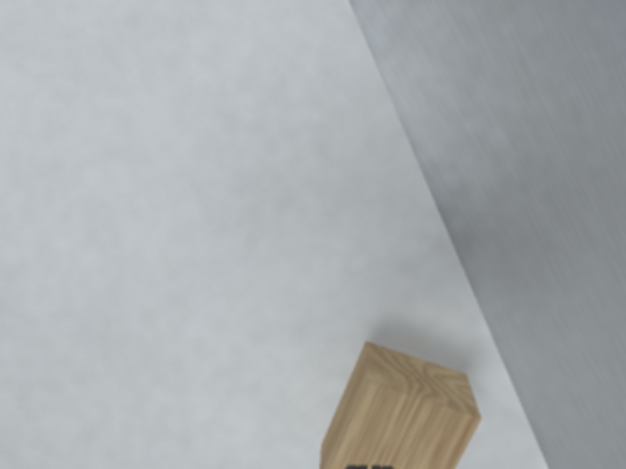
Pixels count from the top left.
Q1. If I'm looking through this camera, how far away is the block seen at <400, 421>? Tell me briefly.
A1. From the lens, the block seen at <400, 421> is about 19.3 centimetres away.

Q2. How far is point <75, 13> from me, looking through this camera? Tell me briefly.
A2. The range from the camera to point <75, 13> is 18.8 centimetres.

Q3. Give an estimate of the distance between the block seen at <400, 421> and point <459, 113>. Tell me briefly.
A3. Between the block seen at <400, 421> and point <459, 113>, the distance is 9.6 centimetres.

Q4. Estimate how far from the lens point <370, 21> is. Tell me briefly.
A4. In this image, the depth of point <370, 21> is roughly 18.5 centimetres.

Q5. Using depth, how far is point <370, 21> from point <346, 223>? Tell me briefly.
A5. Straight-line distance, point <370, 21> to point <346, 223>: 6.0 centimetres.

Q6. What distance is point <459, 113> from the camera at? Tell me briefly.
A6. The z-distance from the camera to point <459, 113> is 19.1 centimetres.

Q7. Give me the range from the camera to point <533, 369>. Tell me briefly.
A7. Point <533, 369> is at a depth of 21.7 centimetres.

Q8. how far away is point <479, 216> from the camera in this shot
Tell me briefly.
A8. Point <479, 216> lies at roughly 20.1 centimetres from the camera.

